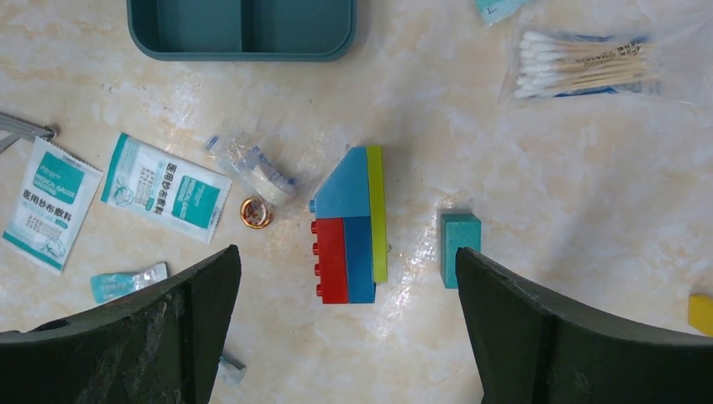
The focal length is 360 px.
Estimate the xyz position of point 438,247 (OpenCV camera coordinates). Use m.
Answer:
(0.064, 0.033, 0.284)

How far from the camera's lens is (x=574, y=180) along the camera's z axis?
26.7cm

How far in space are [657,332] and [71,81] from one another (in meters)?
0.377

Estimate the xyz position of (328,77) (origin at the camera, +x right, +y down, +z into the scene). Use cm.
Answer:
(-2.1, -9.4, 26.9)

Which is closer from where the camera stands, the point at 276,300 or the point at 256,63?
the point at 256,63

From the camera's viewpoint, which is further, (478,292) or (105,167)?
(105,167)

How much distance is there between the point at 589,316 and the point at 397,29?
9.21 inches

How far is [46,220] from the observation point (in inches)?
12.02

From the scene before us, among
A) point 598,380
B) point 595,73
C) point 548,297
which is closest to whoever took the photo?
point 598,380

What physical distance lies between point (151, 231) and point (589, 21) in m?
0.368

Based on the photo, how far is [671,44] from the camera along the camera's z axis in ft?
0.807

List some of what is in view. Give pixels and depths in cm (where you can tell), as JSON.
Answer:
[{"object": "teal block", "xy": [460, 244]}, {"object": "cotton swab bag", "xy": [581, 63], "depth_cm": 25.0}, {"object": "copper ring", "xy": [256, 213]}]

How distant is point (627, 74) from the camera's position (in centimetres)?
25.1

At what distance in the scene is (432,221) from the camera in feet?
0.921

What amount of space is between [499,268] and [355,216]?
0.475 ft

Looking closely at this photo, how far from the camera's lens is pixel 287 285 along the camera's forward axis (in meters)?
0.300

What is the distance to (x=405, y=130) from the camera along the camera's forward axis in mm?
271

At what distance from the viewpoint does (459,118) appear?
0.266 metres
